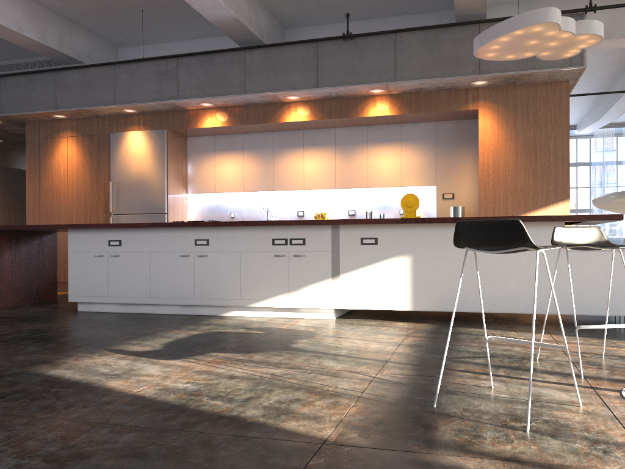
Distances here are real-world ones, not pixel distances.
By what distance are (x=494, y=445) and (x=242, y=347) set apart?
2.24 m

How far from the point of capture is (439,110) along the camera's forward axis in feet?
23.0

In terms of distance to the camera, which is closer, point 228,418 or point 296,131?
point 228,418

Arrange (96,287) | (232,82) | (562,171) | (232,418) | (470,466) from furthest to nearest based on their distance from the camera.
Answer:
(232,82), (562,171), (96,287), (232,418), (470,466)

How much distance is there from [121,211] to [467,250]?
6.87 metres

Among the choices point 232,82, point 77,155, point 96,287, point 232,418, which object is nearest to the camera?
point 232,418

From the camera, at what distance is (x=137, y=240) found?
18.8ft

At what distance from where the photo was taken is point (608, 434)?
2.05 metres

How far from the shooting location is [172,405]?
2.46m

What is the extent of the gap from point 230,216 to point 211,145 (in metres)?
1.14

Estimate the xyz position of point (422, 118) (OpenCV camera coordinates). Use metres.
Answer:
(1.18, -1.74, 7.35)

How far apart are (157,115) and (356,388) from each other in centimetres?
657

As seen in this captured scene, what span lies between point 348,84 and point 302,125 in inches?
46.8

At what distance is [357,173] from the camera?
25.7 feet

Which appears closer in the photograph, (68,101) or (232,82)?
(232,82)

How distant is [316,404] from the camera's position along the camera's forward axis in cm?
245

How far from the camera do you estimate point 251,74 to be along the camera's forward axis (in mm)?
7146

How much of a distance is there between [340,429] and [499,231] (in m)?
1.03

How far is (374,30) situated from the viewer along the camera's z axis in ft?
25.5

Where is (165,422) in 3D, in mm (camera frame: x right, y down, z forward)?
(-700, 723, 2221)

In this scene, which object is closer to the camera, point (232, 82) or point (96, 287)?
point (96, 287)

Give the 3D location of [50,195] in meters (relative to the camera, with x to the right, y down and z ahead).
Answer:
(-4.52, -0.80, 8.56)

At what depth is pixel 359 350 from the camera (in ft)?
12.1
